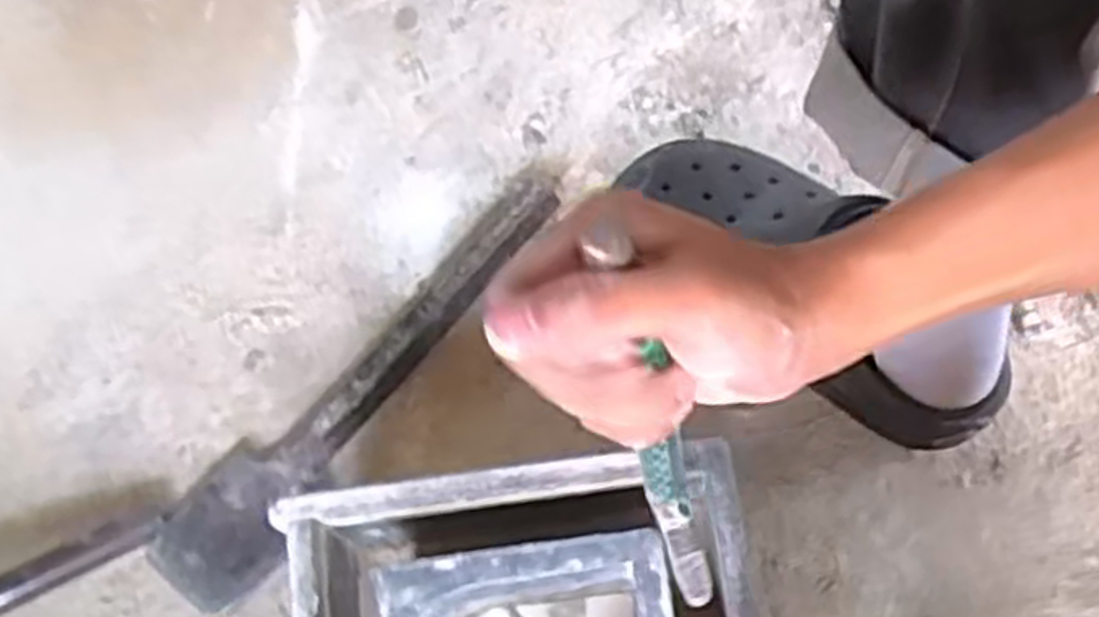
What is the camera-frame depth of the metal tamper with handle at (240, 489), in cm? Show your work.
Opposite edges: (172, 588), (559, 202)
Actual size across the line of sight ~ 35.0 cm
Apparent size = sqrt((559 - 172)**2 + (588 - 202)**2) = 547 px
Focal length ~ 1100 px
Distance from the camera = focal length * actual size / apparent size = 1100 * 35.0 / 547 = 70.4 cm
